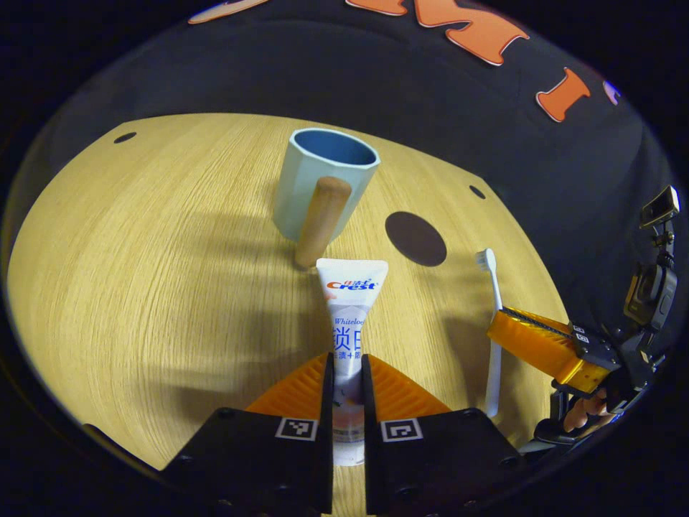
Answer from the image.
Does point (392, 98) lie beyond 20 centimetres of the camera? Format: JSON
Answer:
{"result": true}
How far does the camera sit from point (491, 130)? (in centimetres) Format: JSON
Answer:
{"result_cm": 39.4}
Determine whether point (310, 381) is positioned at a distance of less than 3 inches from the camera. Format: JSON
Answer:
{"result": false}
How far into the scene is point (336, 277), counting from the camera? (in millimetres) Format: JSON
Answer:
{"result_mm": 152}
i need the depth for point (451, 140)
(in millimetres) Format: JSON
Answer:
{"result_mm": 444}
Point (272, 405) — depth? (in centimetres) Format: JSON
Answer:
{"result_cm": 8.0}
